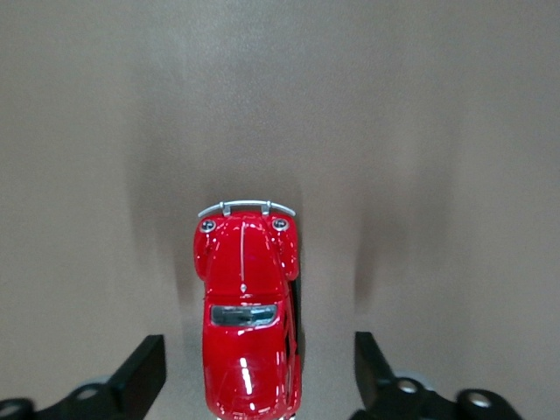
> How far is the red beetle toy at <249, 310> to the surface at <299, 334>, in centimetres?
Approximately 4.5 cm.
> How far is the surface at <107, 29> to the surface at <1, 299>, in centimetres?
Approximately 13.8 cm.
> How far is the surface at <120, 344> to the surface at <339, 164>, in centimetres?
Approximately 13.9 cm.
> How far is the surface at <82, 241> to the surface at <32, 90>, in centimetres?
Approximately 7.0 cm.
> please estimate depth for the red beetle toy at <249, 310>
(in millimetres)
About 135 mm.
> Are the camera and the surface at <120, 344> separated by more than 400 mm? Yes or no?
no
